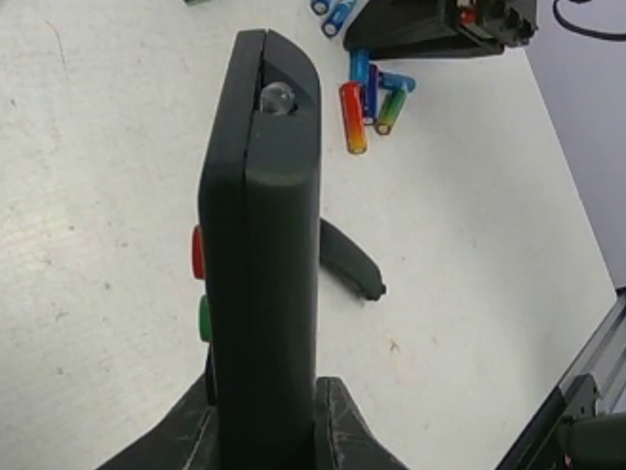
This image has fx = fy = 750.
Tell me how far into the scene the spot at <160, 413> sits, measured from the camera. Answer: That's 27.8 cm.
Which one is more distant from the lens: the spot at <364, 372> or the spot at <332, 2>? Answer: The spot at <332, 2> is the farther one.
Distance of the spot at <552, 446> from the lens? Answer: Around 51.4 cm.
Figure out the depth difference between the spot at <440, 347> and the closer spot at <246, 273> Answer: Estimated 36.7 cm.
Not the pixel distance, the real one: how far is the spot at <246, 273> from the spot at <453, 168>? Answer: roughly 47.2 cm
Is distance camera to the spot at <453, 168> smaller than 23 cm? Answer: No
